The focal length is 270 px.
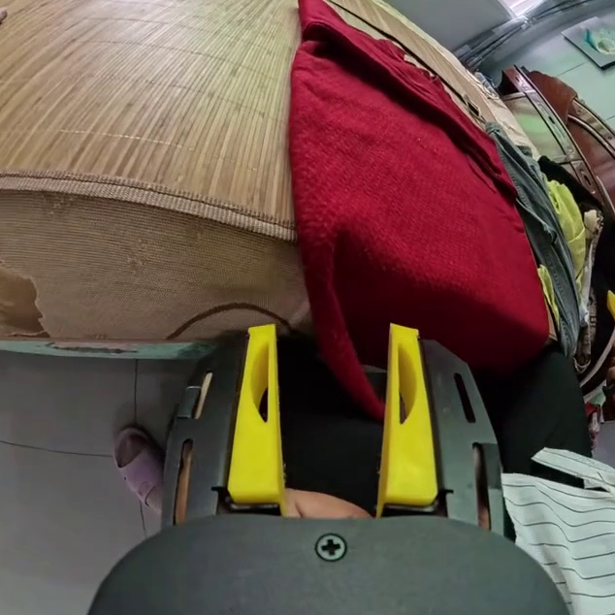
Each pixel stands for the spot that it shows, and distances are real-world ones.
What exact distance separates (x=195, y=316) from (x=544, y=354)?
0.751m

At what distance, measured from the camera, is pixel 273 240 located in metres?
0.186

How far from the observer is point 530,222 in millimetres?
587

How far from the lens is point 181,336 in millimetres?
262

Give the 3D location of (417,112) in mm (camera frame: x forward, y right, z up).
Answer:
(393, 185, 352)

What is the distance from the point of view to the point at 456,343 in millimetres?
339

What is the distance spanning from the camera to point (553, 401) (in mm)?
417

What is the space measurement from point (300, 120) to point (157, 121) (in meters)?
0.123

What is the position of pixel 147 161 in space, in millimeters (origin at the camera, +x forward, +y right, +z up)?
(149, -105, 96)

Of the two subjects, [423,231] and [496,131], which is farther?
[496,131]

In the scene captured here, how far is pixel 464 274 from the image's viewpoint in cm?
28.6

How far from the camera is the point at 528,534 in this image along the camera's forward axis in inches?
6.05

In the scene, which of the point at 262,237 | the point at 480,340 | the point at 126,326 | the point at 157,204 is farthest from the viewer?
the point at 480,340

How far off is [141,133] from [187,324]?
0.166 metres

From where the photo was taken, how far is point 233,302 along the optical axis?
22.9 centimetres

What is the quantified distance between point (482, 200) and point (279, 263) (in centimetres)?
44.1

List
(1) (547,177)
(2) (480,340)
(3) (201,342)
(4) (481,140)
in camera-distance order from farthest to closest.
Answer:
(1) (547,177)
(4) (481,140)
(2) (480,340)
(3) (201,342)

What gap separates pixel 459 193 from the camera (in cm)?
36.2

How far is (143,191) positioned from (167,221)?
0.025 meters

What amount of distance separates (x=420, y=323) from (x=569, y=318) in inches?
25.84

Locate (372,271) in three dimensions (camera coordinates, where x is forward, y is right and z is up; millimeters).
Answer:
(226, 55, 31)

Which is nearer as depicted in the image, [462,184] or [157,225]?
[157,225]

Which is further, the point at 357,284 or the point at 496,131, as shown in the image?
the point at 496,131
